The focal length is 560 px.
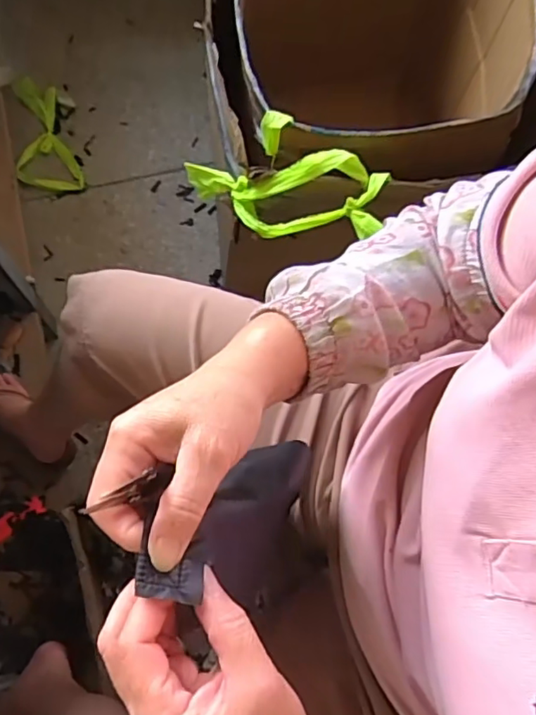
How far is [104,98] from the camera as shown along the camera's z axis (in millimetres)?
1348

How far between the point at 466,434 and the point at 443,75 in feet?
4.197

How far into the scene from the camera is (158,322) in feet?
1.851

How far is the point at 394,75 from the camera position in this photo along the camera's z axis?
1338 mm

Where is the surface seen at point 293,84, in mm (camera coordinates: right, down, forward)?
(42, -601, 1297)

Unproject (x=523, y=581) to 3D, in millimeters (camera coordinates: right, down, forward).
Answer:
(118, 107, 279)

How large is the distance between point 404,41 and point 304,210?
64.7 cm

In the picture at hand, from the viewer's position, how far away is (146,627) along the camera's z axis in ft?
0.826

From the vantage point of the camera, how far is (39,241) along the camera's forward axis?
1.196 metres

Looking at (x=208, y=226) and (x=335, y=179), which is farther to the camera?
(x=208, y=226)

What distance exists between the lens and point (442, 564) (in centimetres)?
32.2

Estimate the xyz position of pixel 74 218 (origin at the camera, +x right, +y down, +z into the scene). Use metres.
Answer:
(-0.444, -0.311, 1.227)

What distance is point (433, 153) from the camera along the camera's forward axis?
32.76 inches

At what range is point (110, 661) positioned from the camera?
0.259 m

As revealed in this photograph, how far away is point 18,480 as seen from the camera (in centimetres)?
92.1

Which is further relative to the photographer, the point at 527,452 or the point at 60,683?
the point at 60,683

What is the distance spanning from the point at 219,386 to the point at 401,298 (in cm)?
14.4

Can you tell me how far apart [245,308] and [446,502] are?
0.321 metres

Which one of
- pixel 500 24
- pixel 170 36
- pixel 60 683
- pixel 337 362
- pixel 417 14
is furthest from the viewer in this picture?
pixel 170 36

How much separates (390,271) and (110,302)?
0.308 metres

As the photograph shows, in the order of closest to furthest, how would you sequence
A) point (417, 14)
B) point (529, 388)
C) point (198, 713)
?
1. point (198, 713)
2. point (529, 388)
3. point (417, 14)

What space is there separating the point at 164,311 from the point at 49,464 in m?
0.506

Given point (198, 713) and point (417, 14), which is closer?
point (198, 713)
